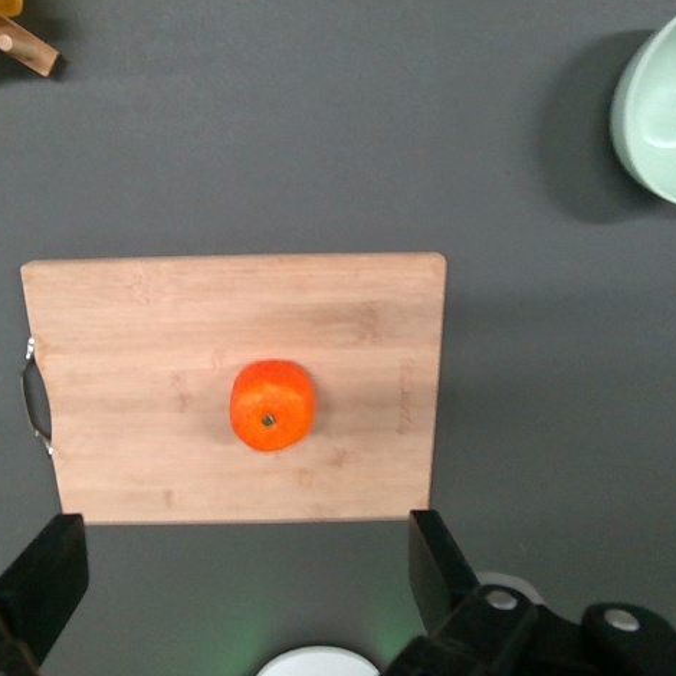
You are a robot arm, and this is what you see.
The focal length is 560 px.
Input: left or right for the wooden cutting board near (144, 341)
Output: Left
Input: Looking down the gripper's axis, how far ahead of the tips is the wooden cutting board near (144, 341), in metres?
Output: 0.293m
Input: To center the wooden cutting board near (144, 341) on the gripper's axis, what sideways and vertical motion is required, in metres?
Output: Left by 0.104m, then up by 0.033m
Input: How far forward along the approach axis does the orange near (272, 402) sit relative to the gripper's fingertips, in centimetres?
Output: 24.5cm
